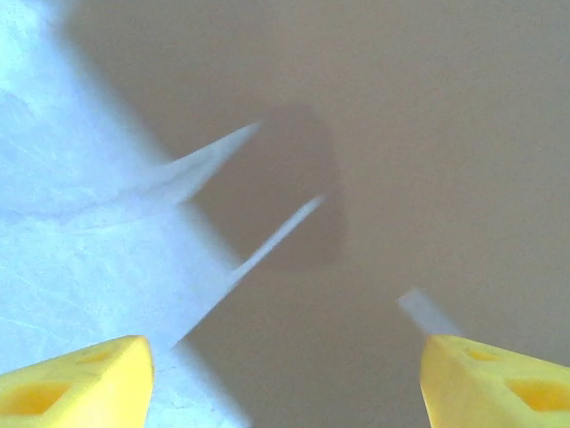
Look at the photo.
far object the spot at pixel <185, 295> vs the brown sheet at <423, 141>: brown sheet at <423, 141>
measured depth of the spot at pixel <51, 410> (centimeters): 6.2
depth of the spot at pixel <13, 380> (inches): 2.8
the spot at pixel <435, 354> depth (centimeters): 8.7
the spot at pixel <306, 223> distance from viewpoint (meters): 0.297
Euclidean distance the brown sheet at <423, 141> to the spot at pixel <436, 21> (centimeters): 13.8
